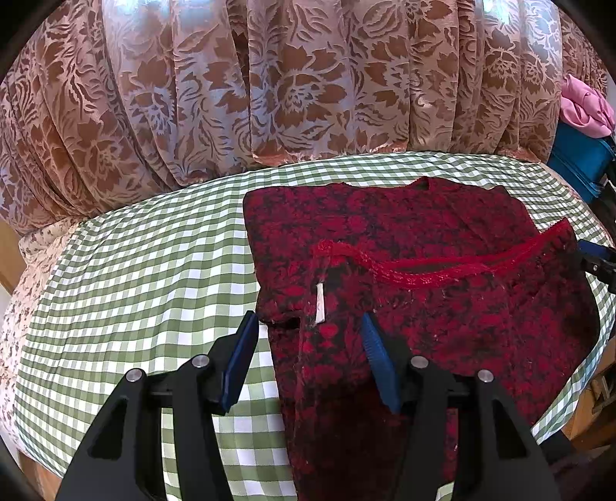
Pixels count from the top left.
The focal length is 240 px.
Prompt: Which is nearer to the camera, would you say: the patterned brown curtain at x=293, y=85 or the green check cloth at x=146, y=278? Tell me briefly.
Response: The green check cloth is closest.

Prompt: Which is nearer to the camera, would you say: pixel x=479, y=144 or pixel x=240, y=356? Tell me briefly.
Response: Pixel x=240, y=356 is closest.

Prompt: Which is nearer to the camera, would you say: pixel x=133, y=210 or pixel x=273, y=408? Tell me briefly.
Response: Pixel x=273, y=408 is closest.

